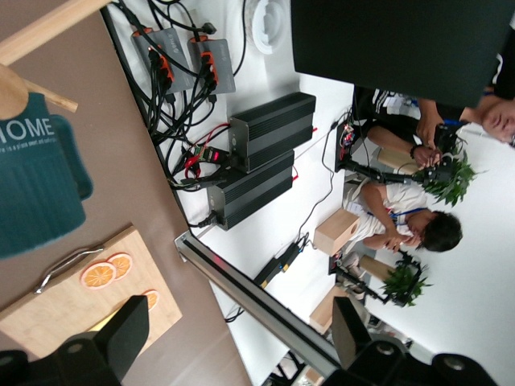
Question: Estimate the straight-line distance from the gripper tips to the cup.
A. 10 in
B. 6 in
Answer: B.

